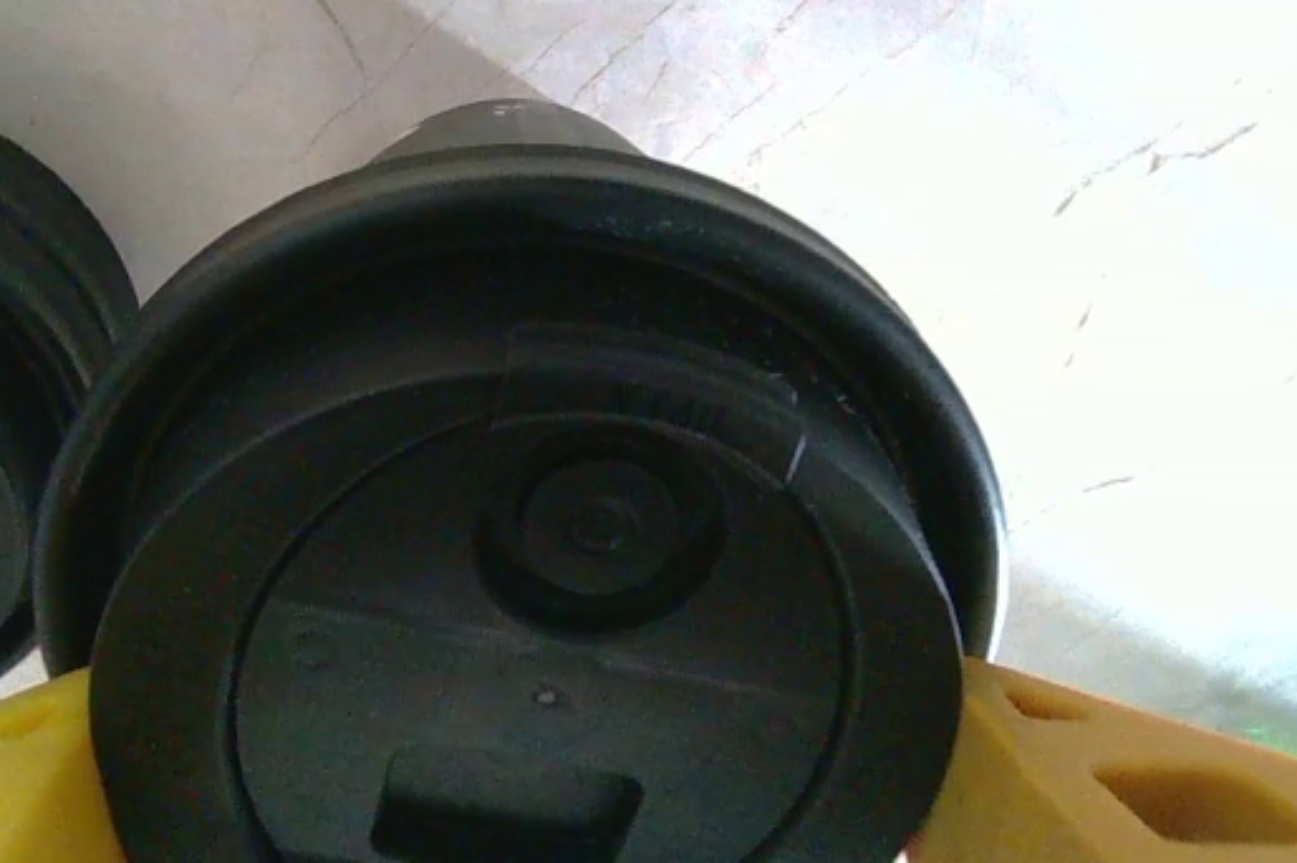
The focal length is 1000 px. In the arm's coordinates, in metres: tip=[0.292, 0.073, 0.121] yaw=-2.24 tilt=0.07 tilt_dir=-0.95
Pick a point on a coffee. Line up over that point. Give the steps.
Coffee: pixel (551, 601)
Going straight down, the gripper lands at: (529, 725)
Offset right in the picture ≈ 0.002 m
Offset up in the picture ≈ 0.019 m
Picture right, in the arm's axes = (cos(yaw), sin(yaw)) = (cos(-2.24), sin(-2.24)) = (-0.620, -0.784)
Picture up, in the arm's axes = (-sin(yaw), cos(yaw)) = (0.784, -0.620)
Move = offset right × picture right + offset up × picture up = 0.002 × (-0.620, -0.784) + 0.019 × (0.784, -0.620) = (0.014, -0.013) m
New position = tip + move = (0.292, 0.073) + (0.014, -0.013) = (0.306, 0.060) m
Distance to move = √(0.014² + (-0.013)²) = 0.019 m
Lined up to begin with (within 0.02 m)? 0.019 < 0.02, so yes
